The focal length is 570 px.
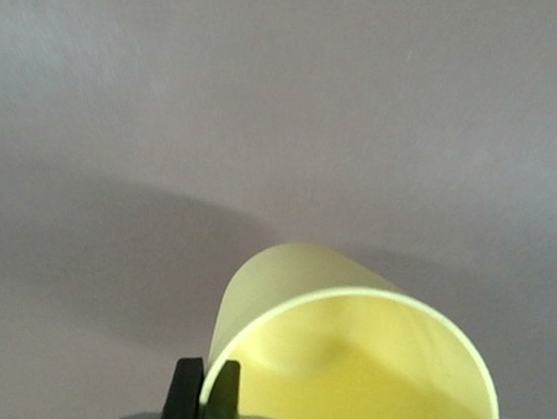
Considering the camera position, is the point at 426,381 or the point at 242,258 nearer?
the point at 426,381

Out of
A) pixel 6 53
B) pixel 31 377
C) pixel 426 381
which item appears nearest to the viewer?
pixel 426 381

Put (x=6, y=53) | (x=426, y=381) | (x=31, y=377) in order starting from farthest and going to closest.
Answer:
(x=31, y=377) > (x=6, y=53) > (x=426, y=381)

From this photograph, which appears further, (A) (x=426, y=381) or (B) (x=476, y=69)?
(B) (x=476, y=69)

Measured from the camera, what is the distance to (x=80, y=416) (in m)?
0.28

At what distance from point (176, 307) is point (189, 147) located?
0.08 meters

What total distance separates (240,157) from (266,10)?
6.7 centimetres

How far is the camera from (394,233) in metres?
0.27

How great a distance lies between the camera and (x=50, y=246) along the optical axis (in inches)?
10.48

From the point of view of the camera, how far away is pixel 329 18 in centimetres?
25.4

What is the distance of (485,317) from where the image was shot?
275mm

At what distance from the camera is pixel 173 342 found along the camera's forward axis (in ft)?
0.90

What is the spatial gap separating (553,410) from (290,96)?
0.20 m

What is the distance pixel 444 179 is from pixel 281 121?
0.262 feet

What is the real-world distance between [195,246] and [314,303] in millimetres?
74

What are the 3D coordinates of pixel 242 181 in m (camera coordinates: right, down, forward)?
(-0.017, -0.013, 0.264)

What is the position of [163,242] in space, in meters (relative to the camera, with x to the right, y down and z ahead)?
(-0.055, 0.016, 0.267)

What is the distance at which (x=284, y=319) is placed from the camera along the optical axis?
0.723 ft

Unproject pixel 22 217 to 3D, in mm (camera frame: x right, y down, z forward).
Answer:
(-124, 4, 264)

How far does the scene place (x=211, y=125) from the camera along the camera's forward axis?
0.853 ft

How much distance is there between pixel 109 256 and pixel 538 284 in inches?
8.03

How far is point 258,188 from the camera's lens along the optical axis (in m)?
0.26

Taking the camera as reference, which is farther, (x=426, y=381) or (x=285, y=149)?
(x=285, y=149)
